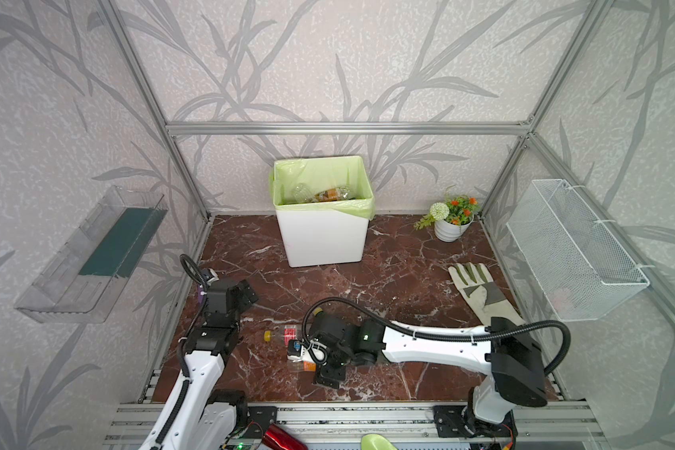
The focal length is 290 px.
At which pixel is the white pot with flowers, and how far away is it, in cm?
(449, 218), 104.7 cm
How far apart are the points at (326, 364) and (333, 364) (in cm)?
1.8
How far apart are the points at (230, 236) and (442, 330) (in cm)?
91.0
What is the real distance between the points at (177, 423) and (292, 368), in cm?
40.5
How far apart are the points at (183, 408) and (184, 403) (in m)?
0.006
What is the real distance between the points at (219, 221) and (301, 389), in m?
0.750
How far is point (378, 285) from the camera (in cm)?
102.2
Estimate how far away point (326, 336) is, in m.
0.599
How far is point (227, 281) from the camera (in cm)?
64.8
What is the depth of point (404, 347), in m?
0.517
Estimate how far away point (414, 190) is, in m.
1.211
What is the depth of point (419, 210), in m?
1.286
